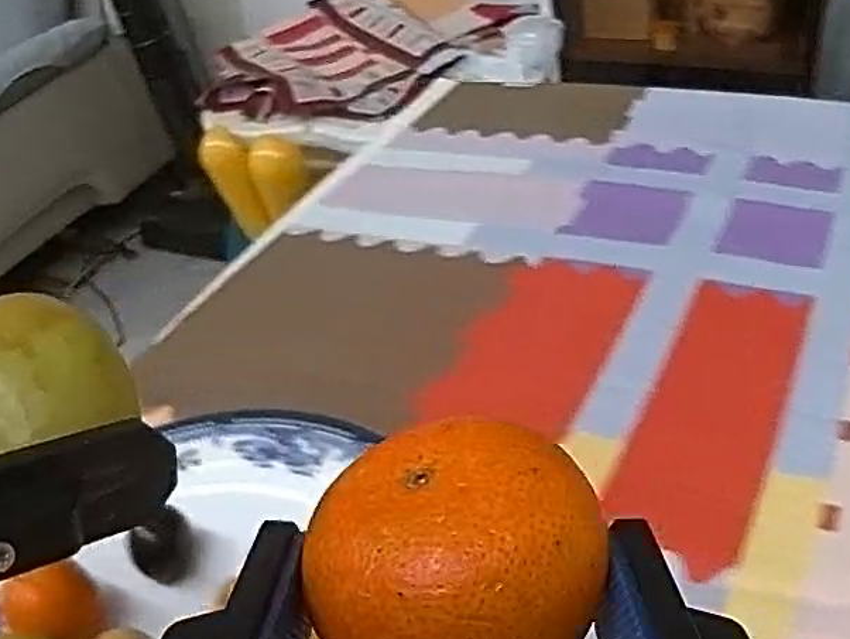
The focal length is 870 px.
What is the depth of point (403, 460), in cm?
10.9
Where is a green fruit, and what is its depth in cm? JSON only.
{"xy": [12, 372], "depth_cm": 13.7}
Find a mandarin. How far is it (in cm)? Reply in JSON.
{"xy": [458, 550], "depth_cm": 9.7}
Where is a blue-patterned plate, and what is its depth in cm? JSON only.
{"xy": [246, 468], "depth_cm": 36.5}
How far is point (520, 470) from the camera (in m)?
0.104
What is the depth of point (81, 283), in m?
2.058
